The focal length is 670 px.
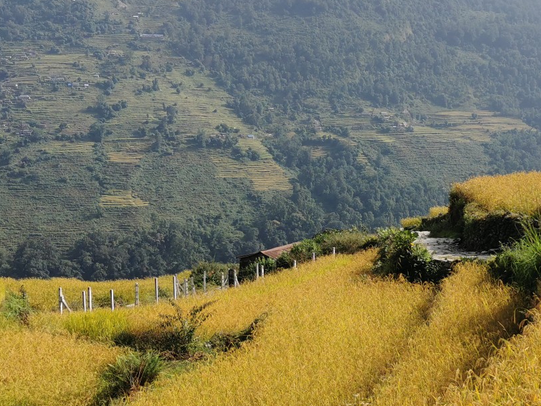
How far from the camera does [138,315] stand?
1490cm

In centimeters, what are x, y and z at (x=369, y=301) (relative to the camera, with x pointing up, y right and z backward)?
(-190, 192, -1257)

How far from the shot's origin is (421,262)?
14.6 m

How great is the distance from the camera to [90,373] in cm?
1094

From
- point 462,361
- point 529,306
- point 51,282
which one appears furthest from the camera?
point 51,282

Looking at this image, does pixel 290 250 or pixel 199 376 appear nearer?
pixel 199 376

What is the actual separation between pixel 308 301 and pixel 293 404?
587 centimetres

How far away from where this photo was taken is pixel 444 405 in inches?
206

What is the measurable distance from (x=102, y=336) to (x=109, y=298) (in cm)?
1014

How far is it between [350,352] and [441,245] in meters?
8.77

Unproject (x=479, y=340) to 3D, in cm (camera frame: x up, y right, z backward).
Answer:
(-168, 254, -780)

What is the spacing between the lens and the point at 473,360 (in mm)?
6950

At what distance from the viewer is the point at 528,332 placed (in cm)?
627

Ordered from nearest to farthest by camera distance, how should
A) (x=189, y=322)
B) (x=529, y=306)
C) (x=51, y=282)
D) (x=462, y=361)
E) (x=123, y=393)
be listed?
(x=462, y=361), (x=529, y=306), (x=123, y=393), (x=189, y=322), (x=51, y=282)

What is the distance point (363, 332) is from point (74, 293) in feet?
53.7

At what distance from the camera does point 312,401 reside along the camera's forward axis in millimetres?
7873

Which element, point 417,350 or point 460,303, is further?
point 460,303

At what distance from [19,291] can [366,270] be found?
1102 centimetres

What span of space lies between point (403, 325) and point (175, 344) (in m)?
4.31

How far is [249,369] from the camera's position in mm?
9598

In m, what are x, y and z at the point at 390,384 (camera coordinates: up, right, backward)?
(-1.95, 1.29, -6.99)

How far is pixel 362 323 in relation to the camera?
11.0m

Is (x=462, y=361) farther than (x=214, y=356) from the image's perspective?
No
